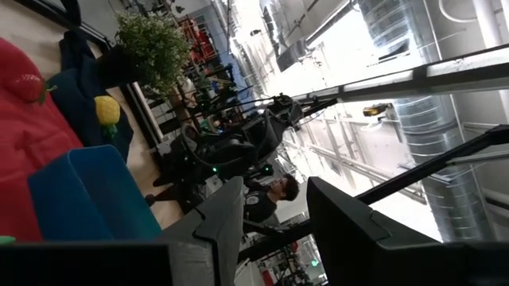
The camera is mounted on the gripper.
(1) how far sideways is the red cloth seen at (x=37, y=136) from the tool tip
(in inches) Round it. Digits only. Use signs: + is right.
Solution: -11
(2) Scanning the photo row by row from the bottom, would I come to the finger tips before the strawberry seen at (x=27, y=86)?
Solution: yep
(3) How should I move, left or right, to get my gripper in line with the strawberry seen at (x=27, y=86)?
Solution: left
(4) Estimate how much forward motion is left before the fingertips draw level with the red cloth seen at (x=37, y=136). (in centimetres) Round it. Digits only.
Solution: 21
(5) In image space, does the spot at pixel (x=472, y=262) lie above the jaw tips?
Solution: nope
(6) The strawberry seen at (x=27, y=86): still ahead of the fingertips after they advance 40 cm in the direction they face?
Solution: nope
